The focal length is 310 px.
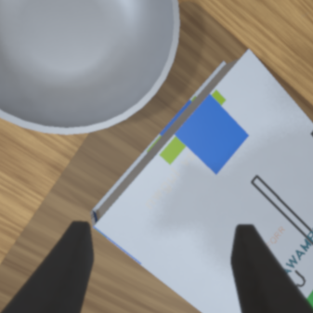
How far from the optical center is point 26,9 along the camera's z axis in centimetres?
16.2

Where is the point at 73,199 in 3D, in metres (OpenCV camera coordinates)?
(-0.047, 0.024, 0.179)

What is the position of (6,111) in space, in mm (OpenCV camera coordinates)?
(-67, -20, 143)

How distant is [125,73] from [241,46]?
3.12 inches

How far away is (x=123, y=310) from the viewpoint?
19.1cm

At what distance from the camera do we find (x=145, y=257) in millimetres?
159

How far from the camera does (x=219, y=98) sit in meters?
0.163

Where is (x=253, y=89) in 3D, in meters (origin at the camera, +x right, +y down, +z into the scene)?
(0.053, -0.036, 0.167)

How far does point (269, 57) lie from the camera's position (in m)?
0.203

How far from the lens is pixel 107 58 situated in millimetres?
173

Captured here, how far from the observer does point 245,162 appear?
0.555ft

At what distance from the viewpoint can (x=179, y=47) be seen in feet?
0.614

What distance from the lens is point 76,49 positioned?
0.169m
